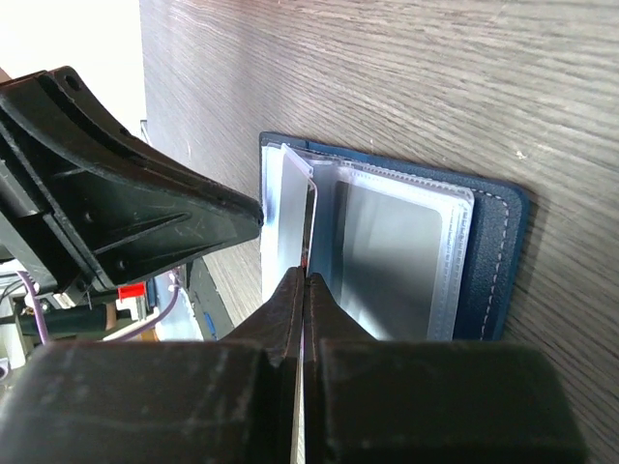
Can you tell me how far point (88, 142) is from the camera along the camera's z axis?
0.165 m

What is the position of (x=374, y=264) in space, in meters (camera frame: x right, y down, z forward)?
(0.022, 0.011, 0.133)

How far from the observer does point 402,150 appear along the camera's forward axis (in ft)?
0.398

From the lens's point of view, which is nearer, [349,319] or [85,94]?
[349,319]

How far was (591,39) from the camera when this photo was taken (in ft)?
0.237

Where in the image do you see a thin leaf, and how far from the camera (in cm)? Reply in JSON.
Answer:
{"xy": [295, 203], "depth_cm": 16.5}

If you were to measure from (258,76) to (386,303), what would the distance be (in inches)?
5.89

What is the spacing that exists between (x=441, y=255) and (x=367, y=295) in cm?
4.1

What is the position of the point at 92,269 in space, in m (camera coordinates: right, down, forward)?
(-0.107, 0.018, 0.184)

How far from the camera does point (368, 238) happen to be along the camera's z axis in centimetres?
13.4

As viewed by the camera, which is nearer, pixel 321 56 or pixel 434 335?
pixel 434 335

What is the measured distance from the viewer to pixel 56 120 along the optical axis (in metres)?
0.157

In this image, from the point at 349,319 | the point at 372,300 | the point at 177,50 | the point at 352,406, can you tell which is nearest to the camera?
the point at 352,406

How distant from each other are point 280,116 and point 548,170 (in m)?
0.139

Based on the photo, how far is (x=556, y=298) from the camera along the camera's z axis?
8.4 centimetres

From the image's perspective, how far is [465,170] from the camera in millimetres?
101

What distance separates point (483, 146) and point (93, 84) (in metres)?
0.729

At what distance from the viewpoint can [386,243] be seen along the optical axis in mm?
126
